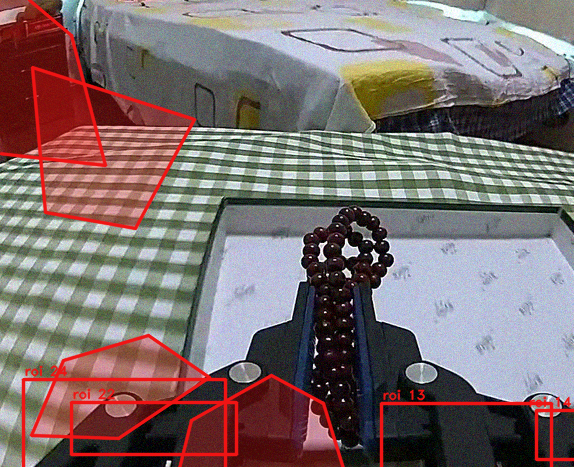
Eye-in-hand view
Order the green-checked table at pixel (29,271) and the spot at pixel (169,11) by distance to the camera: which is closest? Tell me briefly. The green-checked table at pixel (29,271).
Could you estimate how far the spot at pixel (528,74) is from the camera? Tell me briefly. 38.9 inches, roughly.
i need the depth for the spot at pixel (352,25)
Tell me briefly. Depth: 37.5 inches.
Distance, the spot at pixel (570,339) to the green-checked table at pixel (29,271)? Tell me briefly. Around 17.7 inches.
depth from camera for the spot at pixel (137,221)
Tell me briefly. Somewhere near 14.3 inches.
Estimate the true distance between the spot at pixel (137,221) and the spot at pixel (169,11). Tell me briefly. Estimated: 43.5 inches.
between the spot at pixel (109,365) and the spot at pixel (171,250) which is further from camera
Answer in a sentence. I'd go with the spot at pixel (171,250).
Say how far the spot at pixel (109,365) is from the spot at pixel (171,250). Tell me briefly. ~4.7 inches
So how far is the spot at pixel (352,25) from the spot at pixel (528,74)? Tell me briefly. Looks like 22.4 inches.
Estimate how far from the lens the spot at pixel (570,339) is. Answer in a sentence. The depth is 9.8 inches.
